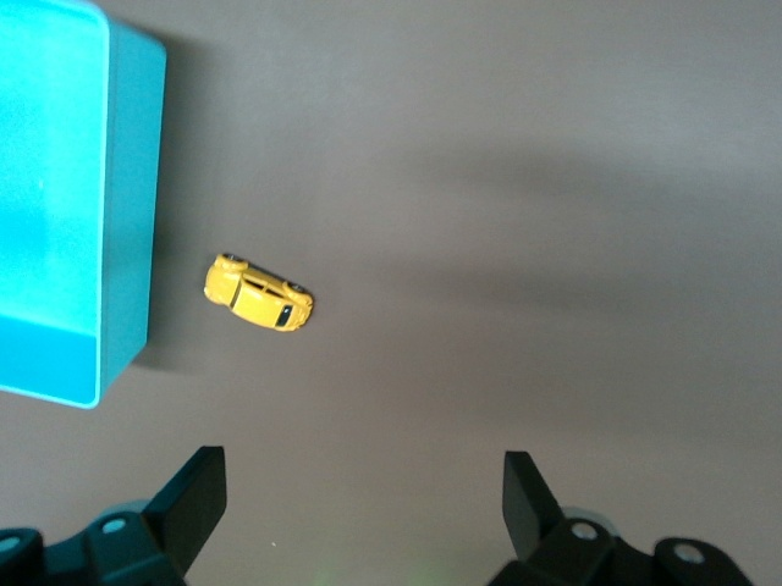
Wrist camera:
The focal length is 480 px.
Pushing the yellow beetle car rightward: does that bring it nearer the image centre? Yes
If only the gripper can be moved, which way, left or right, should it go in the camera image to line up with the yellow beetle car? Left
